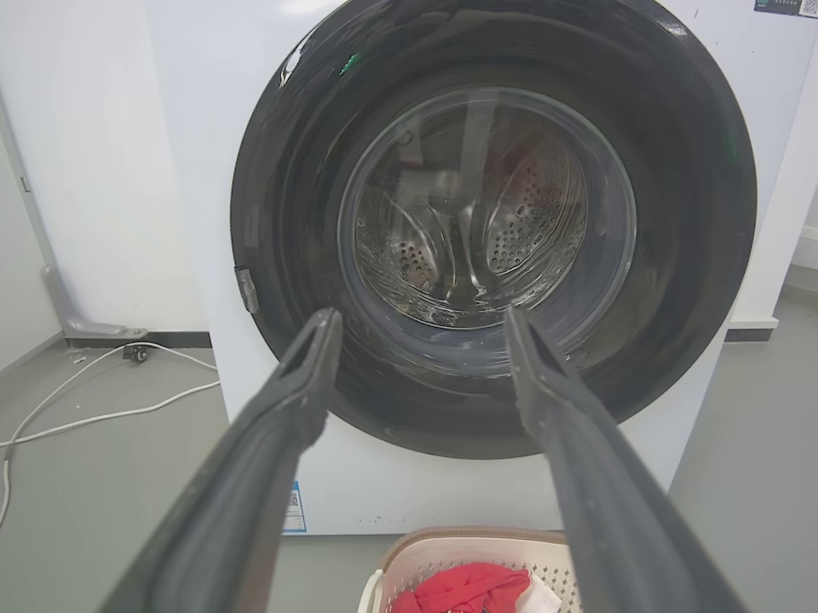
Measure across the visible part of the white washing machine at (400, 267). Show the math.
True size ~ 54.7 cm
Opposite edges: (197, 267), (744, 267)
Size in pixels = 744 - 197 = 547 px
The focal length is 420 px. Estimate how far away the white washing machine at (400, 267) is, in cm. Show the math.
Distance from the camera = focal length * true size / size in pixels = 420 * 54.7 / 547 = 42.0 cm
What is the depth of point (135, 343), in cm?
111.7
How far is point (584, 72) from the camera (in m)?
0.346
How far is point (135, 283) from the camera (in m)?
1.076
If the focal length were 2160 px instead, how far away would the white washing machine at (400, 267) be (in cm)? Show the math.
Distance from the camera = focal length * true size / size in pixels = 2160 * 54.7 / 547 = 216.0 cm
